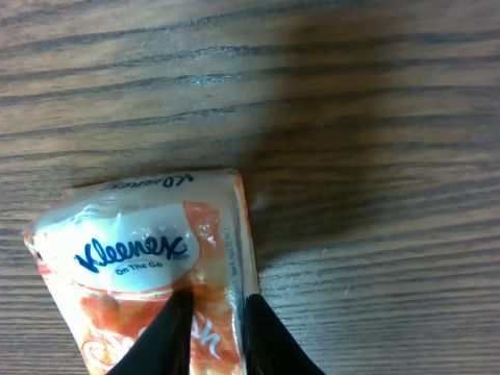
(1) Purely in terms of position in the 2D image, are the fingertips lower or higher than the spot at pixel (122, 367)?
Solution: The fingertips are higher in the 2D image.
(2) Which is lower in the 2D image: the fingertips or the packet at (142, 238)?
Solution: In the 2D image, the fingertips appear lower than the packet at (142, 238).
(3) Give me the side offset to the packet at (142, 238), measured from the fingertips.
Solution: From here, 1.9 cm left.
